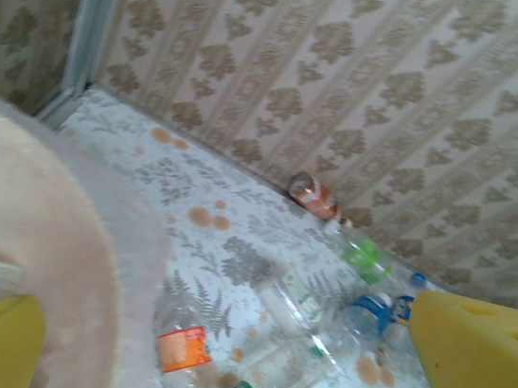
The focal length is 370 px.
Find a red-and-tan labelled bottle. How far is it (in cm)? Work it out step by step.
Pixel: (309, 193)
Opposite edges: (290, 178), (337, 213)
Apparent span = √((337 - 290)² + (213 - 178)²) = 59 px
Real span ≈ 11.6 cm
Depth = focal length × real span / apparent span = 370 × 11.6 / 59 = 72.7 cm
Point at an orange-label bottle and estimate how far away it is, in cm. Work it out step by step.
Pixel: (183, 349)
Opposite edges: (160, 354), (205, 344)
Apparent span = √((205 - 160)² + (354 - 344)²) = 46 px
Real span ≈ 5.5 cm
Depth = focal length × real span / apparent span = 370 × 5.5 / 46 = 44.2 cm
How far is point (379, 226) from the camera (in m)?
0.80
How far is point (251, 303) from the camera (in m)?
0.57
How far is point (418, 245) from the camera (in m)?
0.80
